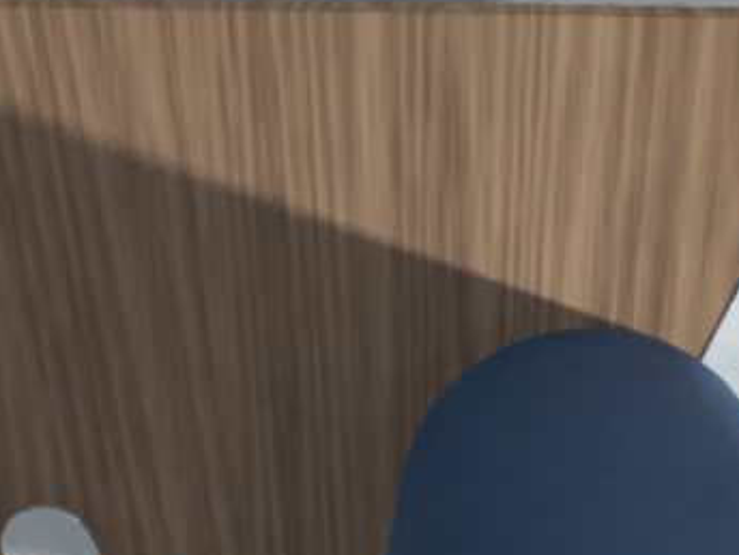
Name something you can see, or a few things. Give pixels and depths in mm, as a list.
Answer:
- coin [50,547]: 173 mm

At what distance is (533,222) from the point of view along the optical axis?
0.480 ft

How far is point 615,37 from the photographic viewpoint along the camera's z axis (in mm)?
137

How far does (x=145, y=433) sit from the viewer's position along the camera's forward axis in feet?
0.546

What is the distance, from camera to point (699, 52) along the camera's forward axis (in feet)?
0.445

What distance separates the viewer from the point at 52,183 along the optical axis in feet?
0.514

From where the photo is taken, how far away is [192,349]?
161 millimetres

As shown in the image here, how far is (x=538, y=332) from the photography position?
5.94 inches

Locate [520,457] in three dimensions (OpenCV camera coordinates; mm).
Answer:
(20, 24, 106)

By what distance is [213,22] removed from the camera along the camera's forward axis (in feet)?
0.479
